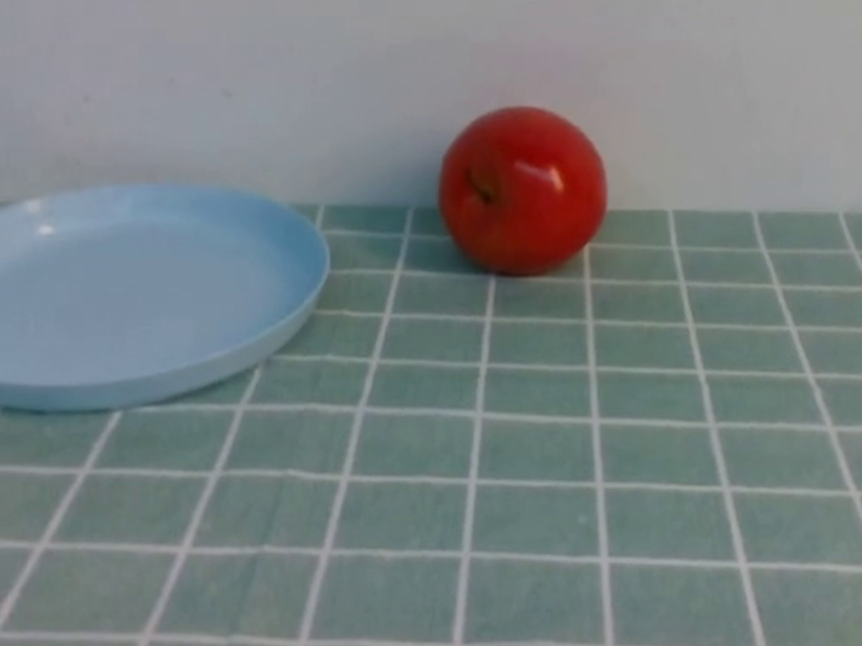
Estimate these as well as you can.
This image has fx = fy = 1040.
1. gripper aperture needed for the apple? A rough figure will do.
8 cm
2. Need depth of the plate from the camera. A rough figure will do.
46 cm
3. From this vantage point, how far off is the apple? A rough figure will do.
45 cm
